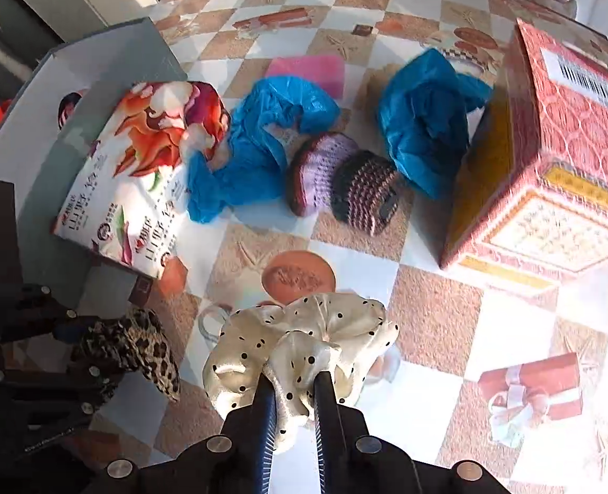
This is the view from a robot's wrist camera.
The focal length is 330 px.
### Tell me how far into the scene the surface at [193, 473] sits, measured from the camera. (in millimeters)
Approximately 57mm.

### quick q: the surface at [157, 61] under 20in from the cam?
Yes.

